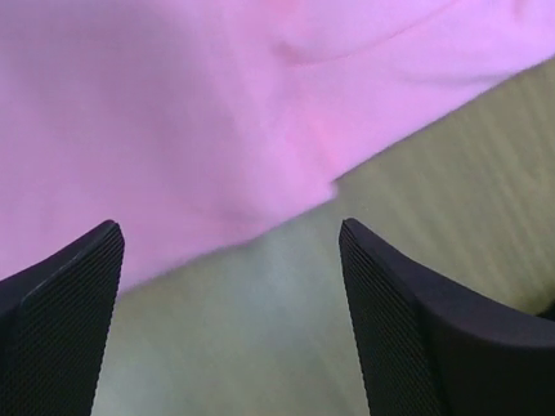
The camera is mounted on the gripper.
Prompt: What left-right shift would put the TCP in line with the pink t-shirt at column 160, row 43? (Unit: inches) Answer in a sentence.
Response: Taken left-right from the claw, the pink t-shirt is located 1.4 inches to the left.

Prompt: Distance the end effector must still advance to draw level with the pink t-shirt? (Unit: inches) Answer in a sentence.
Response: Projected onto the approach axis, the distance from the fingertips to the pink t-shirt comes to 4.8 inches.

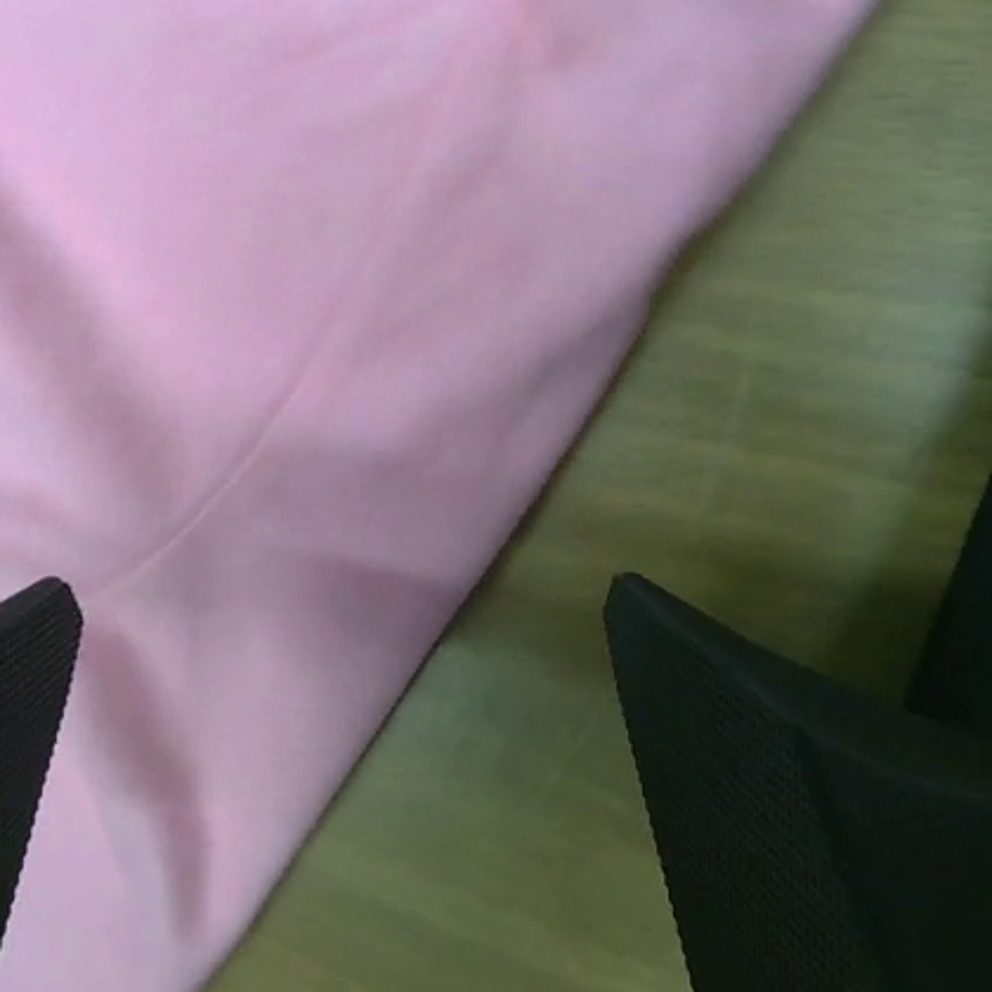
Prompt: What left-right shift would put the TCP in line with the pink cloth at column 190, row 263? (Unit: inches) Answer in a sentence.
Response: Taken left-right from the claw, the pink cloth is located 1.3 inches to the left.

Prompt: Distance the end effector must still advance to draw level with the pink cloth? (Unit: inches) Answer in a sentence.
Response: Projected onto the approach axis, the distance from the fingertips to the pink cloth comes to 3.2 inches.

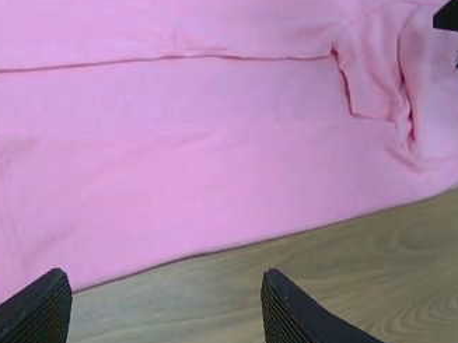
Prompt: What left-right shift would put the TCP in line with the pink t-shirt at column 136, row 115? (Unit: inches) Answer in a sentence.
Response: Taken left-right from the claw, the pink t-shirt is located 1.2 inches to the left.

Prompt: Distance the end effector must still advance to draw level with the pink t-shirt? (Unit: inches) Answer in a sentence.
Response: Projected onto the approach axis, the distance from the fingertips to the pink t-shirt comes to 8.9 inches.

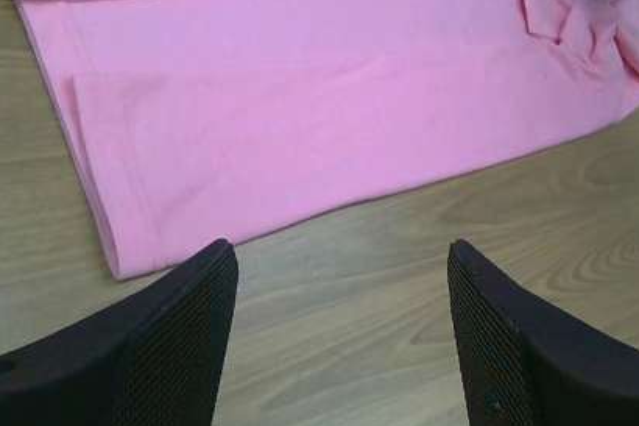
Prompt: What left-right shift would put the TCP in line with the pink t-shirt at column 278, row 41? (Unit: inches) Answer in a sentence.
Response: Taken left-right from the claw, the pink t-shirt is located 1.9 inches to the left.

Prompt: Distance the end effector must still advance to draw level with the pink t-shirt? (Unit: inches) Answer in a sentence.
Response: Projected onto the approach axis, the distance from the fingertips to the pink t-shirt comes to 8.9 inches.

